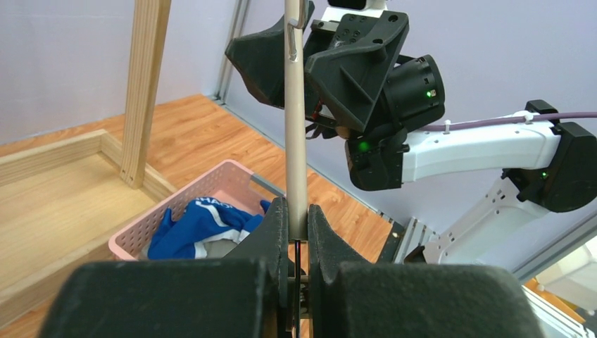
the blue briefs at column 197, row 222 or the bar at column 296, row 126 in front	The bar.
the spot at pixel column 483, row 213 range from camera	0.45 m.
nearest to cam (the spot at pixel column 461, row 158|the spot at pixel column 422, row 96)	The spot at pixel column 422, row 96.
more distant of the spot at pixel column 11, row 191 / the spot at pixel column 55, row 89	The spot at pixel column 55, row 89.
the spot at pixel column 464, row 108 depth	0.70 m.
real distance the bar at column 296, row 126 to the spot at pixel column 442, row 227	0.83 m.
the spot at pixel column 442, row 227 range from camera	0.85 m.
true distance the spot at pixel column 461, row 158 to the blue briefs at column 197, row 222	0.38 m.
